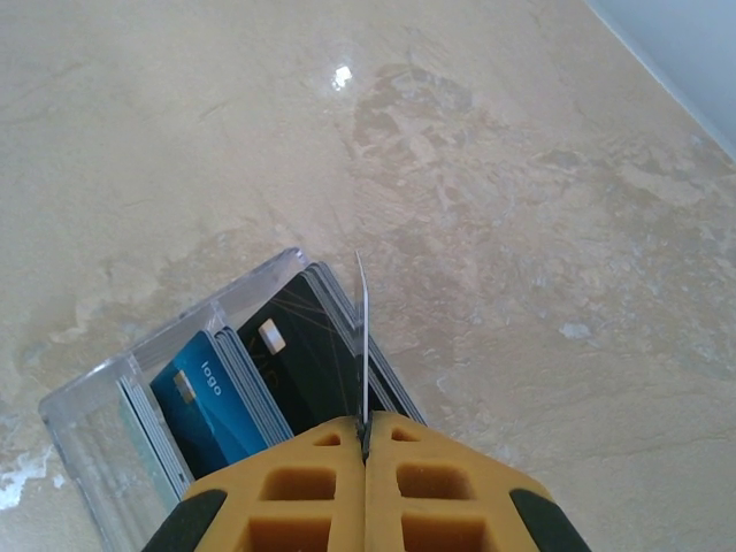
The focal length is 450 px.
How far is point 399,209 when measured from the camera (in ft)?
0.772

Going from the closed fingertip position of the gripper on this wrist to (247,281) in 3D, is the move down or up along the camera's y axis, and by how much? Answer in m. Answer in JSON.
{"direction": "up", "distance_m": 0.030}

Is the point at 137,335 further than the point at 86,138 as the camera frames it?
No

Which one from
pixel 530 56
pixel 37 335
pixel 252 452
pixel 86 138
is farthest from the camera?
pixel 530 56

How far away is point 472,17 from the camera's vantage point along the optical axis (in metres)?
0.279

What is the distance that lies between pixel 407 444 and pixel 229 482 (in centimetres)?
2.9

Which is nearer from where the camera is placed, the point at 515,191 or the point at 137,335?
the point at 137,335

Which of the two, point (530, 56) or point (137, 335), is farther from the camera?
point (530, 56)

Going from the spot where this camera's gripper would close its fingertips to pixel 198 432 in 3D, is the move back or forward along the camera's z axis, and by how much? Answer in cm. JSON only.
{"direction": "forward", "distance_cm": 5.3}

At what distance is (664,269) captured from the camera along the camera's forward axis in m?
0.244

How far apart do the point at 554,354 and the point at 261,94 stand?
205 mm

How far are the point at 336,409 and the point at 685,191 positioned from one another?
246 mm

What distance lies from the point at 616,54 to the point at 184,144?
0.878ft

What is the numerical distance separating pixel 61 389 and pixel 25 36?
18.8 cm

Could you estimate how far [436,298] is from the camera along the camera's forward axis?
22.4 centimetres

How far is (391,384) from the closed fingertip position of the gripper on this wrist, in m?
0.056

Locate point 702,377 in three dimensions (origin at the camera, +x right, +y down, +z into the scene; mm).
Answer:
(171, 53, 228)

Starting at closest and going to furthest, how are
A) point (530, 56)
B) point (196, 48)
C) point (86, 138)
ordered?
1. point (86, 138)
2. point (196, 48)
3. point (530, 56)

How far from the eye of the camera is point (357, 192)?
235 millimetres

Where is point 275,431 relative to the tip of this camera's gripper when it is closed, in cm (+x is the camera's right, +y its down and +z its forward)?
(-2.9, 1.7, 5.1)

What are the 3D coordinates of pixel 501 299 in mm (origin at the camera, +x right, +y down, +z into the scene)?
(69, 13, 228)

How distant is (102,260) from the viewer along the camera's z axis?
0.210 m

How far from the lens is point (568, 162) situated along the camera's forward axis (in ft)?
0.841

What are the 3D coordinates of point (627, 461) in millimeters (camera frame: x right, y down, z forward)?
(124, 89, 212)

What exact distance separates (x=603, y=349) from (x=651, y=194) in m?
0.099

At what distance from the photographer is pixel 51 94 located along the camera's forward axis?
23.1cm

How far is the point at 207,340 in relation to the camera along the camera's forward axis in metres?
0.149
